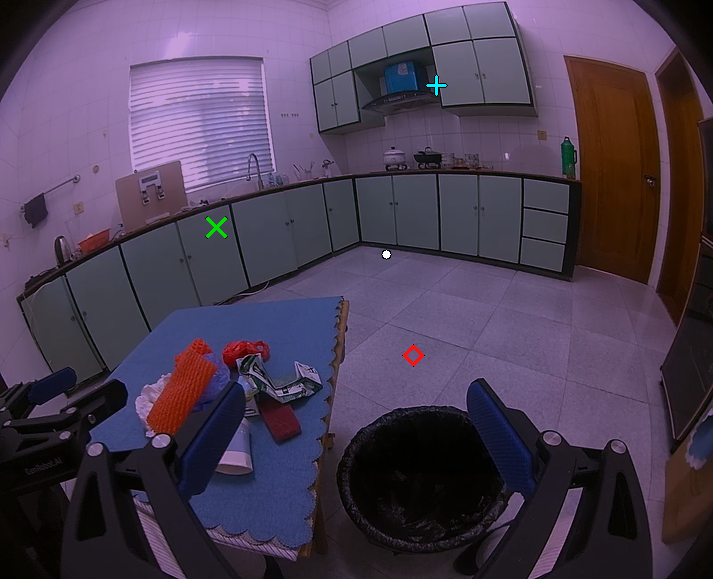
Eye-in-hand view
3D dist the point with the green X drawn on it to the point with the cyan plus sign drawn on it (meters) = 2.44
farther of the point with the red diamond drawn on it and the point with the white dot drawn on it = point with the white dot drawn on it
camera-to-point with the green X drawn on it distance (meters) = 1.71
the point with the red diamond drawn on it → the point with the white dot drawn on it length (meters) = 1.50
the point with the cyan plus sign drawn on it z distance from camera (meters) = 2.01
